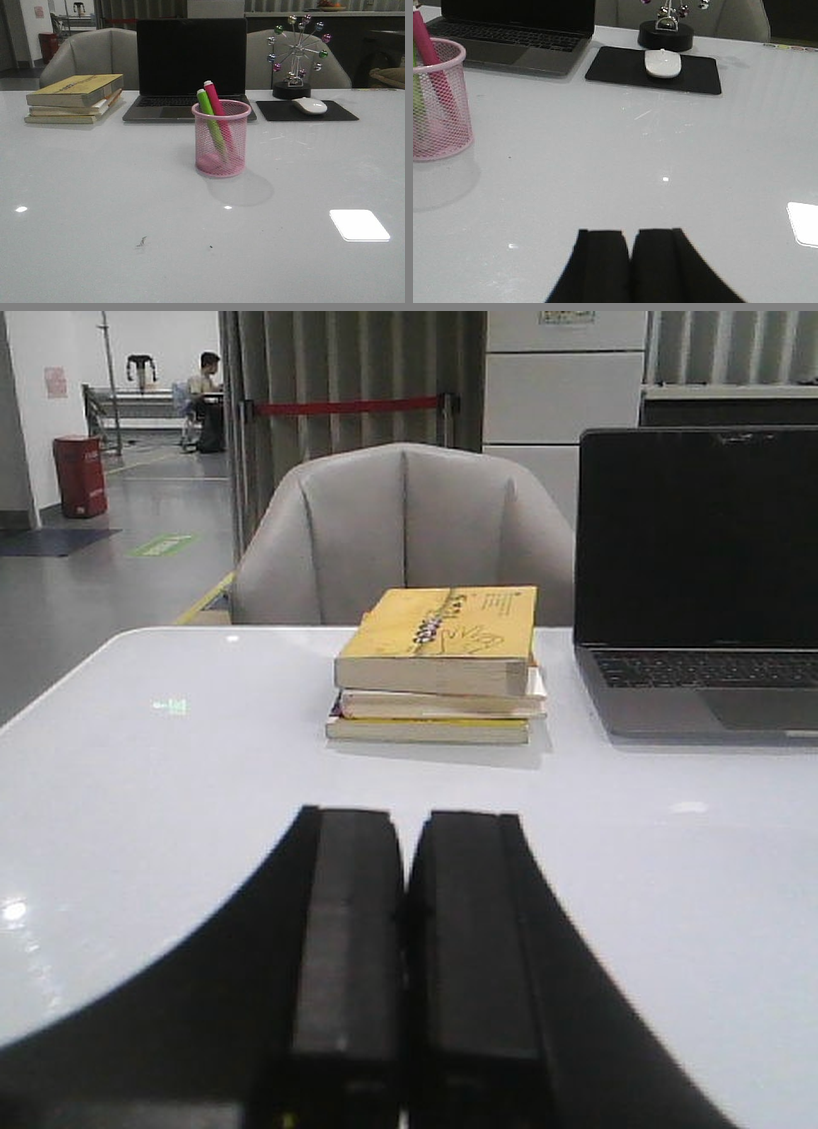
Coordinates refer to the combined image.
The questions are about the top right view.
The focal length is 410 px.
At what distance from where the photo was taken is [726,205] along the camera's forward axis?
0.39m

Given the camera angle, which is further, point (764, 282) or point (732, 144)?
point (732, 144)

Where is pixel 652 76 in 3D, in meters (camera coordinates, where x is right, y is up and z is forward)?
(0.058, 0.118, 0.642)

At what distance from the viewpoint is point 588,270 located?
0.10 m

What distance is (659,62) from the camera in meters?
0.64

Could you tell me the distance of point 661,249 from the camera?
105mm

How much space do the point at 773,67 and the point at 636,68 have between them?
249mm

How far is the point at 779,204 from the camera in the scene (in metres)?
0.39

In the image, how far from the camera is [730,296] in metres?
0.08

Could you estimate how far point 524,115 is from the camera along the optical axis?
1.678 feet

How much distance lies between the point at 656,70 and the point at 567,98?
0.15 metres

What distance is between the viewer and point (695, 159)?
1.483 feet

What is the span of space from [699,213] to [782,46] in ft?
1.91

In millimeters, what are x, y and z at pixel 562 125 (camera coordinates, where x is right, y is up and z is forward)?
(-64, 32, 497)

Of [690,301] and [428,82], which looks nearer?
[690,301]

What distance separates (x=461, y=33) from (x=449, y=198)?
449 millimetres

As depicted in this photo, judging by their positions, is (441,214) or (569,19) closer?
(441,214)
